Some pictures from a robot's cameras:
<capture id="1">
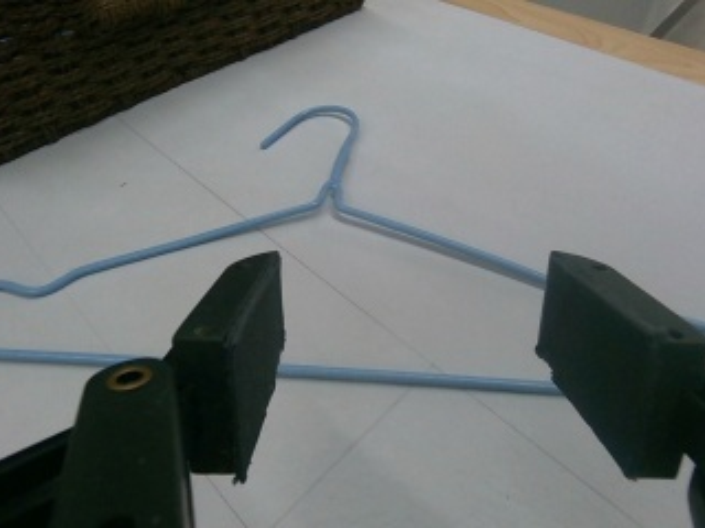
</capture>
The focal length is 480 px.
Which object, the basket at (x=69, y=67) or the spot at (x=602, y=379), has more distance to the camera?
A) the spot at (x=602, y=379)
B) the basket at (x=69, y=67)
B) the basket at (x=69, y=67)
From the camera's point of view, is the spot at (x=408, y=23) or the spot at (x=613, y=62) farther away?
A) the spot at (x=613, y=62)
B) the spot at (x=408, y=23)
B) the spot at (x=408, y=23)
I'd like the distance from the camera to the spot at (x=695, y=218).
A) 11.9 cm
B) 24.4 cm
B) 24.4 cm
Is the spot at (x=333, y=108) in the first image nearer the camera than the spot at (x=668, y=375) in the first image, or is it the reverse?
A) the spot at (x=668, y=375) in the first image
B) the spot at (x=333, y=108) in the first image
A) the spot at (x=668, y=375) in the first image
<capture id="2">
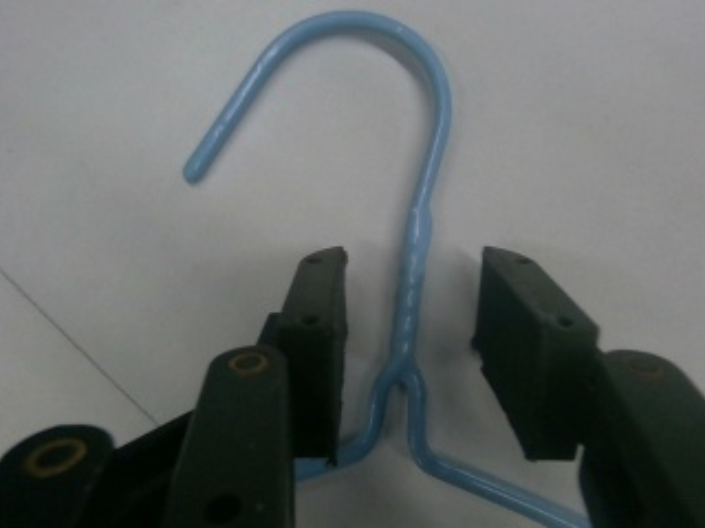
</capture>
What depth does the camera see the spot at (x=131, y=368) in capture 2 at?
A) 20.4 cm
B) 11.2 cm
B) 11.2 cm
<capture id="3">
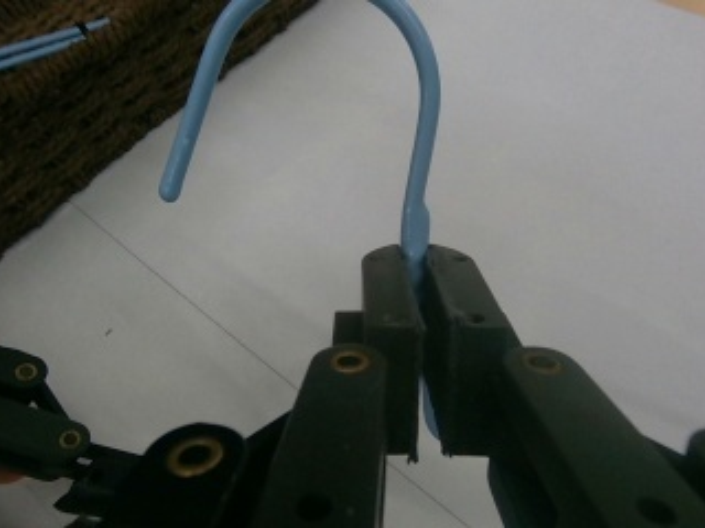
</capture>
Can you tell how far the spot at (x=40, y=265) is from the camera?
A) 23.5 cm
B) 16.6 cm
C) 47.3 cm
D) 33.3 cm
A) 23.5 cm
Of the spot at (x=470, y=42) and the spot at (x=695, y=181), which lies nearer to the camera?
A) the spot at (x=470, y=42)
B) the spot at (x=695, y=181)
B) the spot at (x=695, y=181)
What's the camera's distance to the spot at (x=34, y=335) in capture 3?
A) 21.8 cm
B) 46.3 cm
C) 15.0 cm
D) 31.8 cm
A) 21.8 cm
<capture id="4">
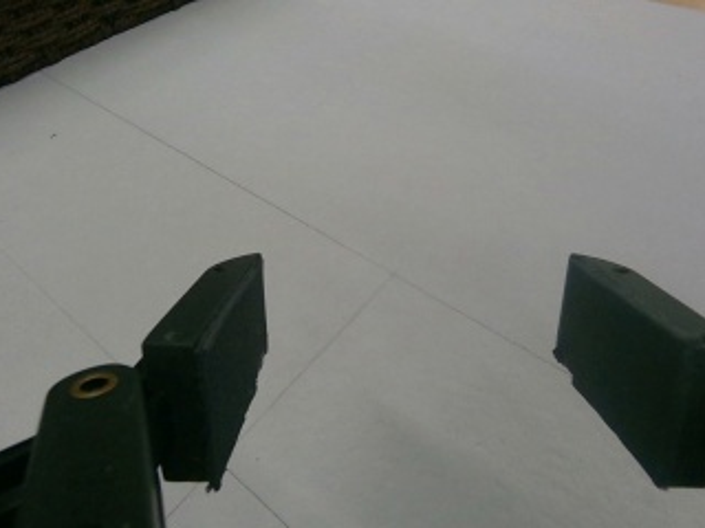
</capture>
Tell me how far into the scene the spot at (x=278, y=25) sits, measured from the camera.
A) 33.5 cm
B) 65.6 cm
A) 33.5 cm
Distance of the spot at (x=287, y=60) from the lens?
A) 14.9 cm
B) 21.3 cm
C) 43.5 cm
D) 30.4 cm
D) 30.4 cm
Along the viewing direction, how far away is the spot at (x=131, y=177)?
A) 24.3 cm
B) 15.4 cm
A) 24.3 cm
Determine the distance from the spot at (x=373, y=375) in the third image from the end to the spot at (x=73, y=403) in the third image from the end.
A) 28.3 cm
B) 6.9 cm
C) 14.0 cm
B) 6.9 cm
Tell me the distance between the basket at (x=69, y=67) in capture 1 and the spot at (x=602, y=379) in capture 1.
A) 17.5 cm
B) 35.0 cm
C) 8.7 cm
B) 35.0 cm
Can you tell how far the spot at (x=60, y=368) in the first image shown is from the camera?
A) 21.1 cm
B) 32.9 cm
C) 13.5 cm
A) 21.1 cm
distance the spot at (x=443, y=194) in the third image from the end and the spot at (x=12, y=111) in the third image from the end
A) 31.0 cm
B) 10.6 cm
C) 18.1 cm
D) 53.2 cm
B) 10.6 cm
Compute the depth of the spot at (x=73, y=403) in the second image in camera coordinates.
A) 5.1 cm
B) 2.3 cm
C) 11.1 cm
C) 11.1 cm
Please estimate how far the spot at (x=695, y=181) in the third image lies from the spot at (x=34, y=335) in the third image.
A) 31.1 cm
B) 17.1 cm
A) 31.1 cm
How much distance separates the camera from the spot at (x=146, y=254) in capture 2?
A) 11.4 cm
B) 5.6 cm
A) 11.4 cm
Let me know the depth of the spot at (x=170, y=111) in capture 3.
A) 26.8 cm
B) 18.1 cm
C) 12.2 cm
A) 26.8 cm
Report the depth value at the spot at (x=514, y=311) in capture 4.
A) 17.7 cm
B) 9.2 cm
A) 17.7 cm
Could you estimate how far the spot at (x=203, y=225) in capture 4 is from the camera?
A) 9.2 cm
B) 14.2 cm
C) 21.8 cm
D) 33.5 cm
C) 21.8 cm
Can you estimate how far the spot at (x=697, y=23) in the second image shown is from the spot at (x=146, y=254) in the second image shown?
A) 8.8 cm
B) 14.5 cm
B) 14.5 cm
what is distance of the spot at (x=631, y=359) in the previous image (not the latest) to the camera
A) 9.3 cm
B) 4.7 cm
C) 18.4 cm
C) 18.4 cm
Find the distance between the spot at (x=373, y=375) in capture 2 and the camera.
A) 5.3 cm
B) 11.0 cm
B) 11.0 cm
